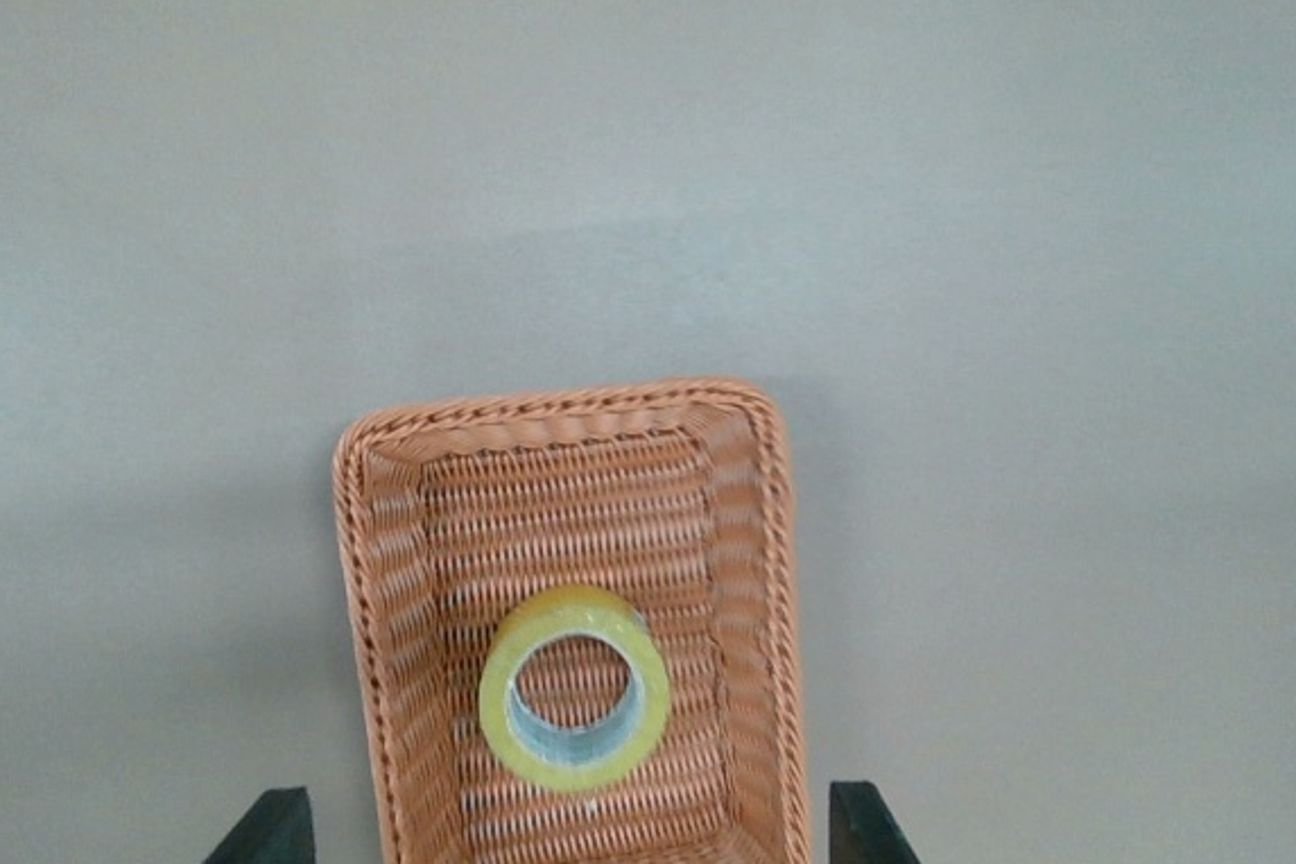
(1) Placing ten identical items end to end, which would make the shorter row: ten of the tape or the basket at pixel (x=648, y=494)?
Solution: the tape
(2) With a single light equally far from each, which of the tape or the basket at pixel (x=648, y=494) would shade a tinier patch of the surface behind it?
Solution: the tape
